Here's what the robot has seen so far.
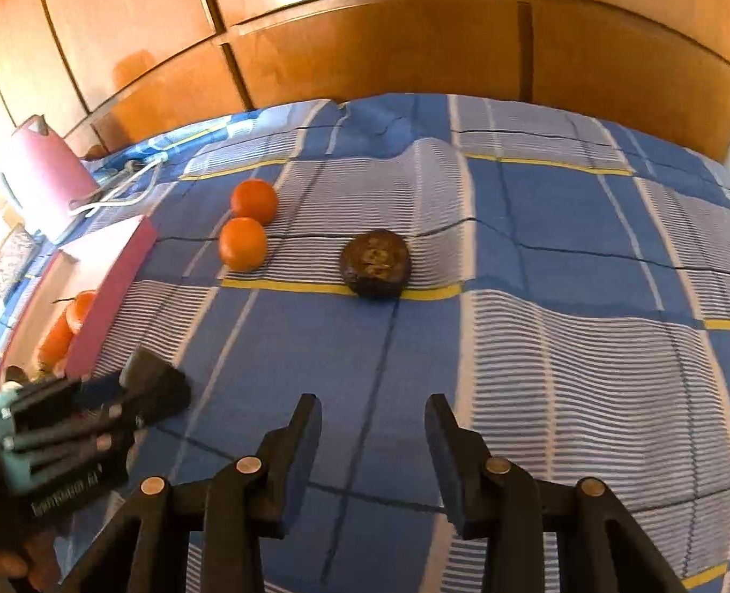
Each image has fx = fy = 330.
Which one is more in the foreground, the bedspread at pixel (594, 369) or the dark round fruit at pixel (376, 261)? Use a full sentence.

Of the bedspread at pixel (594, 369) and the dark round fruit at pixel (376, 261), the lower depth value goes to the bedspread.

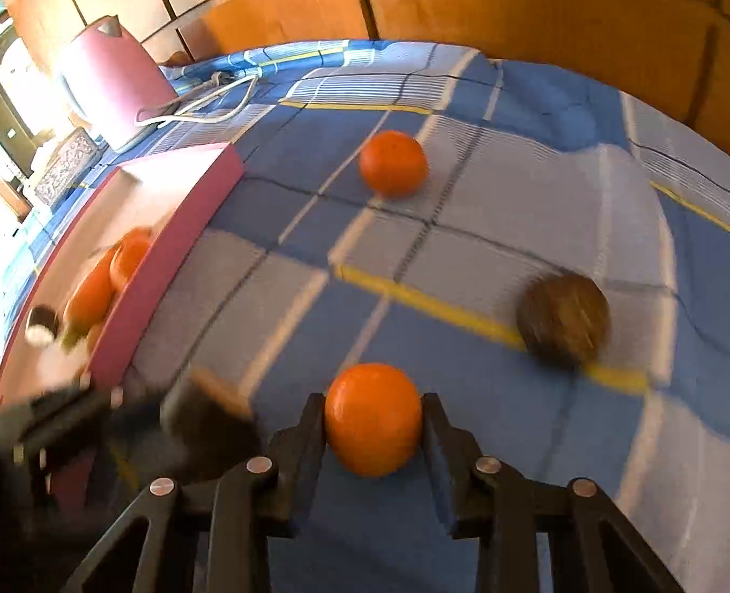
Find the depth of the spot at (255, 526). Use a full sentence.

From the viewpoint of this photo, the spot at (255, 526) is 5.5 cm away.

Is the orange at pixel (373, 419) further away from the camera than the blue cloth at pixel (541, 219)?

nope

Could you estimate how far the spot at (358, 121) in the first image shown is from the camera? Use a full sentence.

Along the camera's viewing axis, the spot at (358, 121) in the first image shown is 32.5 cm out.

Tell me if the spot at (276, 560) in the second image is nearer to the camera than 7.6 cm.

nope

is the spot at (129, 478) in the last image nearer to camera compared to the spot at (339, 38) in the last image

yep

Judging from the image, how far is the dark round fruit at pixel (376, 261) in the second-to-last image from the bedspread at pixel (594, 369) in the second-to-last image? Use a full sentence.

The dark round fruit at pixel (376, 261) in the second-to-last image and the bedspread at pixel (594, 369) in the second-to-last image are 12.7 cm apart.

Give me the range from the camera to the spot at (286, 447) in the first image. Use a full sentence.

Seen from the camera, the spot at (286, 447) in the first image lies at a depth of 8.3 cm.

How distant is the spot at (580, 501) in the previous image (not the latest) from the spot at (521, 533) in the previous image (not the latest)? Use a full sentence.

Going straight from the spot at (521, 533) in the previous image (not the latest) to the spot at (580, 501) in the previous image (not the latest) covers 2.1 cm.

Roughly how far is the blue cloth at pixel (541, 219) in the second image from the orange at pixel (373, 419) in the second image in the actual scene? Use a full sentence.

The vector from the blue cloth at pixel (541, 219) in the second image to the orange at pixel (373, 419) in the second image has a length of 14.0 cm.

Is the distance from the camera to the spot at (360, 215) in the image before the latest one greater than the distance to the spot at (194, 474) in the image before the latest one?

yep

